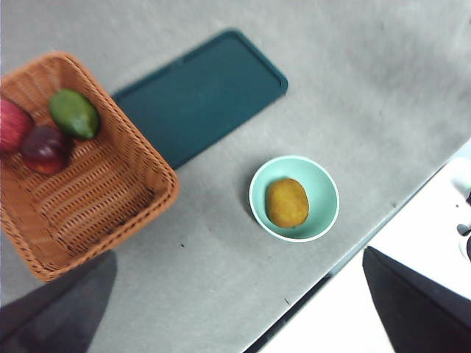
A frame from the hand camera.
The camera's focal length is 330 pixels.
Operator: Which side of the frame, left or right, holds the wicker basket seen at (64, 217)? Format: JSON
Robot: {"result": "left"}
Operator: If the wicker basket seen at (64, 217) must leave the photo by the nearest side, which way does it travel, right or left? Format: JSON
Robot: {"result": "left"}
